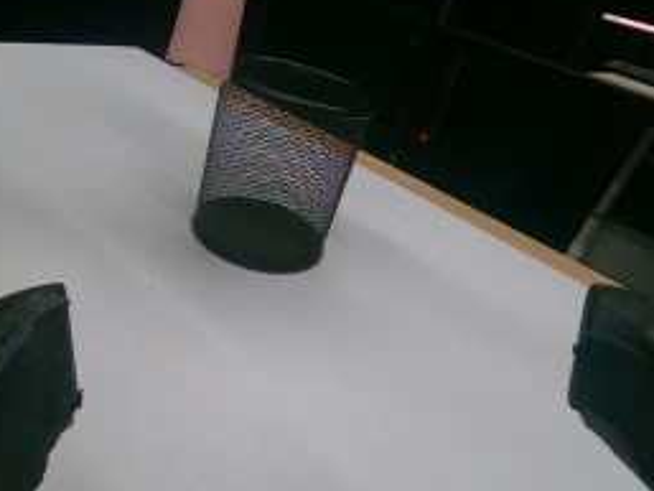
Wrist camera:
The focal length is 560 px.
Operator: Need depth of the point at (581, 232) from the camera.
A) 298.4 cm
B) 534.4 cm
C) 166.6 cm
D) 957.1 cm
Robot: C) 166.6 cm
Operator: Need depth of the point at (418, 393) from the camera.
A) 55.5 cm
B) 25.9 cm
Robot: B) 25.9 cm
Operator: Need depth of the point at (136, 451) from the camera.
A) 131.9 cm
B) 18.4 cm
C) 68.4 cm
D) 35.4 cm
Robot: B) 18.4 cm
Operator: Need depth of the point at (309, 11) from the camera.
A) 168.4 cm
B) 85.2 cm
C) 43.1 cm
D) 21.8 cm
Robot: A) 168.4 cm
